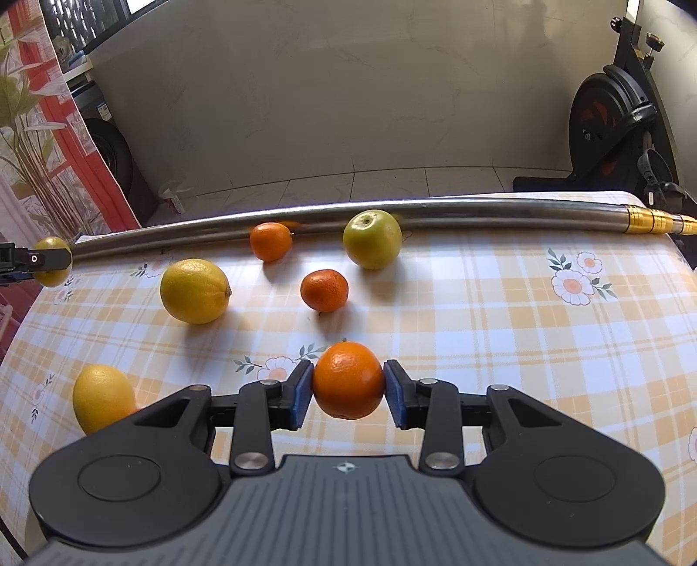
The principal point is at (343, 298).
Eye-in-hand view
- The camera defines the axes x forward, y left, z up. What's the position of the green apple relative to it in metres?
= (0.244, -0.021, 0.042)
